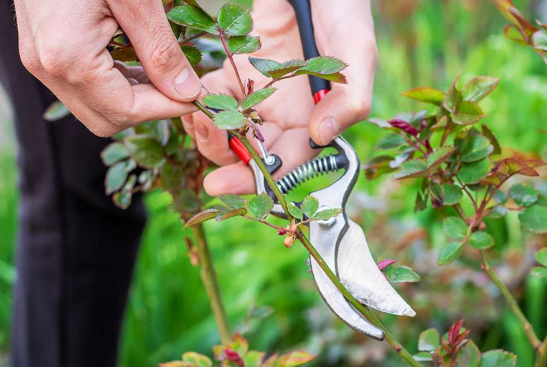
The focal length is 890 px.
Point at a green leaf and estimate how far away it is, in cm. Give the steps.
Pixel: (192, 18)
Opposite edges: (170, 11), (217, 29)
Size in the image = sqrt((217 - 170)^2 + (29 - 11)^2) = 50 px
Real size ≈ 2.4 cm
Distance = focal length * real size / size in the image = 890 * 2.4 / 50 = 42.7 cm
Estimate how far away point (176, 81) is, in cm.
45.5
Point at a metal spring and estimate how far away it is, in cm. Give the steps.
Pixel: (307, 172)
Opposite edges: (277, 186), (335, 158)
Size in the image = sqrt((335 - 277)^2 + (186 - 158)^2) = 64 px
Real size ≈ 3.6 cm
Distance = focal length * real size / size in the image = 890 * 3.6 / 64 = 50.1 cm
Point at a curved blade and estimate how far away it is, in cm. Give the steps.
Pixel: (329, 288)
Opposite edges: (309, 223), (375, 338)
Size in the image = sqrt((375 - 309)^2 + (338 - 223)^2) = 133 px
Real size ≈ 6.8 cm
Distance = focal length * real size / size in the image = 890 * 6.8 / 133 = 45.5 cm
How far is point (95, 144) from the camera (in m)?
0.701
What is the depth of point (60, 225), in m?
0.737
